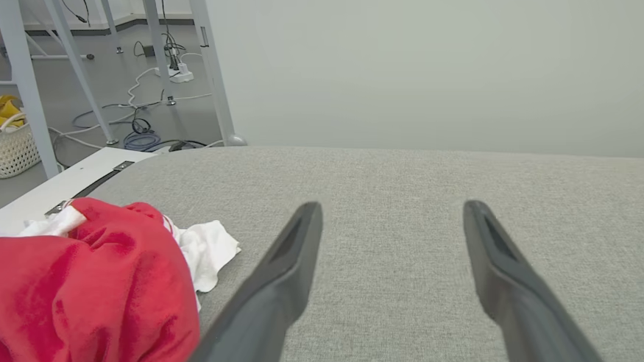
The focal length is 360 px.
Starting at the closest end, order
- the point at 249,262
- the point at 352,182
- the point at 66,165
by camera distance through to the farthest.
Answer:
the point at 249,262
the point at 352,182
the point at 66,165

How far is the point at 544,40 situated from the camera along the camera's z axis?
54.5 centimetres

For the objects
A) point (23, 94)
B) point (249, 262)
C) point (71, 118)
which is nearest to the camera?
point (249, 262)

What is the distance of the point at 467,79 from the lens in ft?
2.000

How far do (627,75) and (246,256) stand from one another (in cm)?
67.4

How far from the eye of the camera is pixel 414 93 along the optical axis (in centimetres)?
64.6

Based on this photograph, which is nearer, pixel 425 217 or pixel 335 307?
pixel 335 307

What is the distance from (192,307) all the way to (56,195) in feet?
2.283

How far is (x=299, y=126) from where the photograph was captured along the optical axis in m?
0.739

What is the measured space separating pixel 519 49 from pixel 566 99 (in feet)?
0.437

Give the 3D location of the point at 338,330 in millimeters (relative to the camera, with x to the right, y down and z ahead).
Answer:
(12, 102, 244)

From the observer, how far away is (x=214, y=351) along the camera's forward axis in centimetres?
6.5

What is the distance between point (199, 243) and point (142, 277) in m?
0.082

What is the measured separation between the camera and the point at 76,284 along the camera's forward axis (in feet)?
0.689

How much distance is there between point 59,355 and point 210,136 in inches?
47.92

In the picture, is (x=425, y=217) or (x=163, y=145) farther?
(x=163, y=145)

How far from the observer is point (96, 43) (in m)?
2.517

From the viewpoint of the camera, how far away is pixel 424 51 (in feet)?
1.973

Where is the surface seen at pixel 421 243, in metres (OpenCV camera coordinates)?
(0.085, 0.054, 0.301)

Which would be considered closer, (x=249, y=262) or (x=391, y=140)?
(x=249, y=262)

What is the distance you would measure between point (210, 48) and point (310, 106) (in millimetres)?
202

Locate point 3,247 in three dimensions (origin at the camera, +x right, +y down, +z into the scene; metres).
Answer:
(-0.191, 0.040, 0.237)

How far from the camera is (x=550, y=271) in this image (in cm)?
26.0
